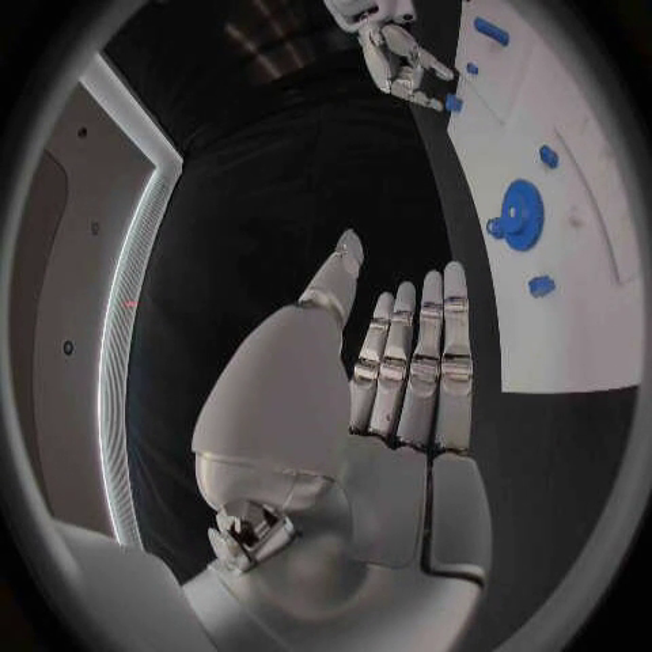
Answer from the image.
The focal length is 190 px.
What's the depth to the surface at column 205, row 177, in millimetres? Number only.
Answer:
949
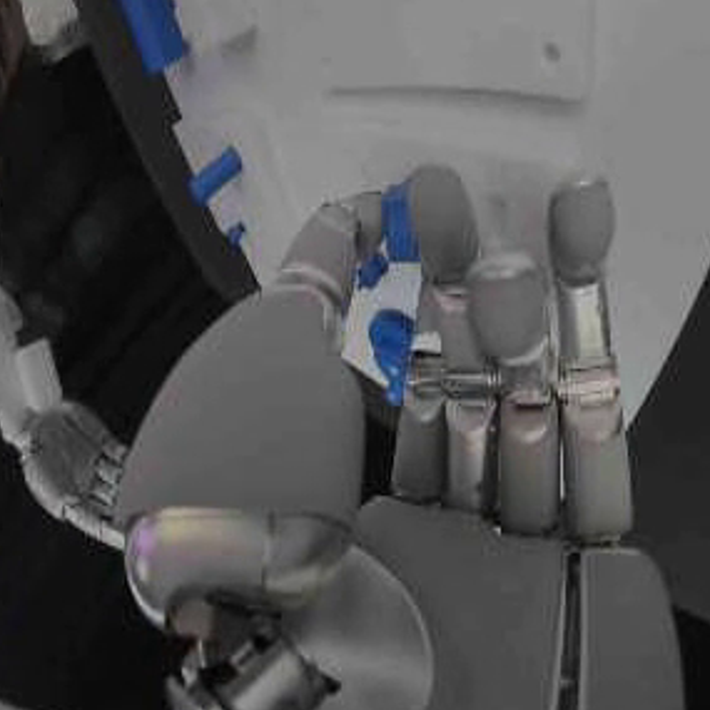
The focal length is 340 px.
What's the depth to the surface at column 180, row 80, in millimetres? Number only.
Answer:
230
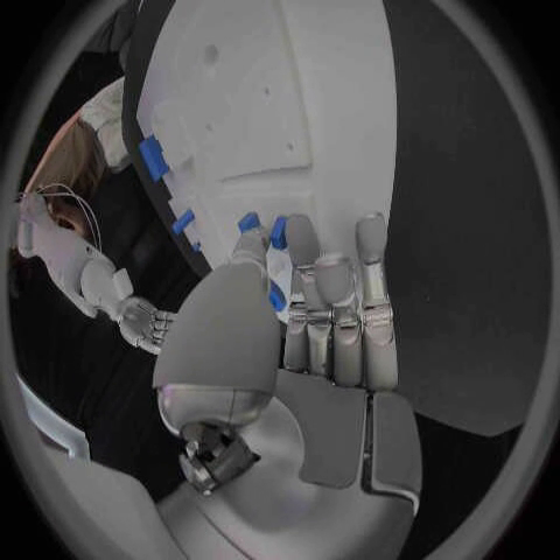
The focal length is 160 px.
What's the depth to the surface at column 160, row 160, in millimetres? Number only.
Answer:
178
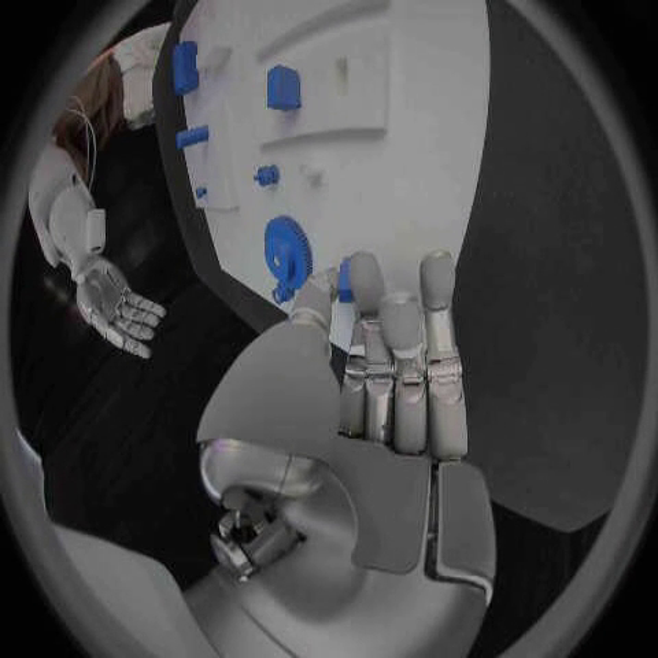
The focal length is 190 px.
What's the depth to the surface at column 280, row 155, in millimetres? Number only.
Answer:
129
